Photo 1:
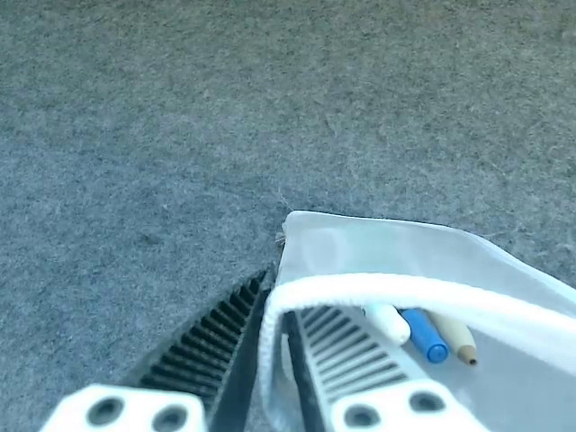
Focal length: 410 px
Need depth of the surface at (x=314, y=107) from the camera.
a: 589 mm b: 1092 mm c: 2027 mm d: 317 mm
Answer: d
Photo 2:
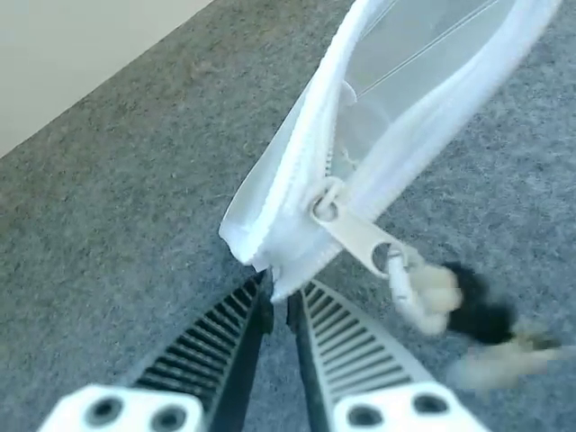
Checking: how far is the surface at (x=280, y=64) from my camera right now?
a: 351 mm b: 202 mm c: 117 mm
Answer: a
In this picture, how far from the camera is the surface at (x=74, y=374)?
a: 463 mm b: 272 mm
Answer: b
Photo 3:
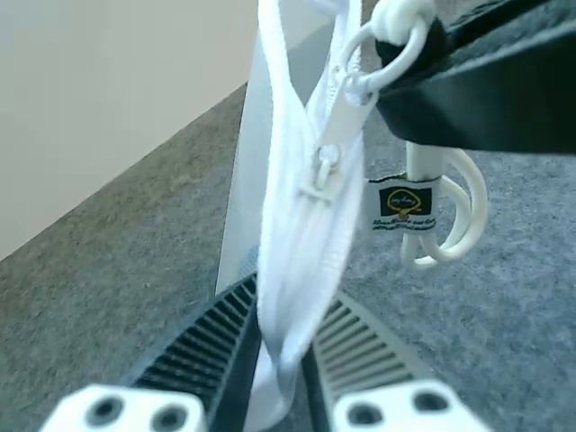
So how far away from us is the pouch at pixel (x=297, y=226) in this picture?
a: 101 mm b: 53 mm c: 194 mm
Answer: a
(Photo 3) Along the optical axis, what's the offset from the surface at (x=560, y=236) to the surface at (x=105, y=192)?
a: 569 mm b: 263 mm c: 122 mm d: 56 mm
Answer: b
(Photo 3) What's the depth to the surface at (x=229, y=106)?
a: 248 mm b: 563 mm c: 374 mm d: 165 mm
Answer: b
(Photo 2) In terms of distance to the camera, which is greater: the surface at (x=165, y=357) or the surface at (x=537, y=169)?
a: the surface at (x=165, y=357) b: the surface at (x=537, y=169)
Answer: b
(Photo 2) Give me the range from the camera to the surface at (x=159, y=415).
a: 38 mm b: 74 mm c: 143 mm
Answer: b
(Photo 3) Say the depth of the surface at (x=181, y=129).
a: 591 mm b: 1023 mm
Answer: a
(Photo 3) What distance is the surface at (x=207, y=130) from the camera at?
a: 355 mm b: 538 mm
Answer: b
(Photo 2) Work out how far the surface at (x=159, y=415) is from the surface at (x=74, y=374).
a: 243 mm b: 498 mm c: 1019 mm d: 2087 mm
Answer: a
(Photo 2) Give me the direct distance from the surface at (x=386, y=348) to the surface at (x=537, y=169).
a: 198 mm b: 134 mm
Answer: a
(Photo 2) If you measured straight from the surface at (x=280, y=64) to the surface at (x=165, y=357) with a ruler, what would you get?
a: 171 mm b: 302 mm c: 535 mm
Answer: b
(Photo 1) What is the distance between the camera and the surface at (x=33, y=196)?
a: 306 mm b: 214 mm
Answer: a
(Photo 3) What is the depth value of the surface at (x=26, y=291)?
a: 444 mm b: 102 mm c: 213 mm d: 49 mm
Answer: a
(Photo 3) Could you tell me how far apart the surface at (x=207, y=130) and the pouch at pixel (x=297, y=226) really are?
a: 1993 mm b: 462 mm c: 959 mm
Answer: b
